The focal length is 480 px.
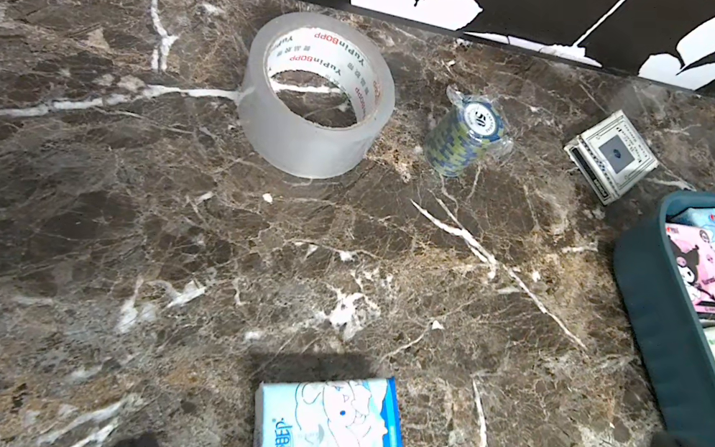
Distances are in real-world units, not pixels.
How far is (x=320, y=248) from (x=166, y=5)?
19.5 cm

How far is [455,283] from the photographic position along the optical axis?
1.123ft

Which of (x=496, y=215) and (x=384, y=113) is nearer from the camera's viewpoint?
(x=384, y=113)

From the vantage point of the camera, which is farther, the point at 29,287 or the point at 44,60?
the point at 44,60

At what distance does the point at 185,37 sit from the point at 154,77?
0.130ft

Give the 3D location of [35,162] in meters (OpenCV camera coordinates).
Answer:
(-0.171, -0.032, 0.281)

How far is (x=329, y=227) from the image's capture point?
32.6 centimetres

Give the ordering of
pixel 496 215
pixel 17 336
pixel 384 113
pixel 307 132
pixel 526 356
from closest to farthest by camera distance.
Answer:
1. pixel 17 336
2. pixel 307 132
3. pixel 384 113
4. pixel 526 356
5. pixel 496 215

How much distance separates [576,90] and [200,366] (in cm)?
43.5

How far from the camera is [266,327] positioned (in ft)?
0.945

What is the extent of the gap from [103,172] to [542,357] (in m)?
0.305

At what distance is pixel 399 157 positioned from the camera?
0.368m

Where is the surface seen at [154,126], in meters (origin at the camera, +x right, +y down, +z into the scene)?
(-0.123, -0.057, 0.312)

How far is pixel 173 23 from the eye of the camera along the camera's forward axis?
1.128 ft

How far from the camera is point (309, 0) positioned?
1.370 feet

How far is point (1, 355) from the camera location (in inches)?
9.63

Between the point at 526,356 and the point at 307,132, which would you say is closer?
the point at 307,132

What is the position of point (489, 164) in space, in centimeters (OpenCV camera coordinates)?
(11.3, -4.8, 39.9)

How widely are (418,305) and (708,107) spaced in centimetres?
53.2

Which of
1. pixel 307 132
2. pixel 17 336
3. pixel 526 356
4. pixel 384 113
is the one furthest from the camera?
pixel 526 356

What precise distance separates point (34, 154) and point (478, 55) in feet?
1.169

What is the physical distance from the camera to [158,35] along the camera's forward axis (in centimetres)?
33.7

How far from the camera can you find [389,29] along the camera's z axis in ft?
1.380
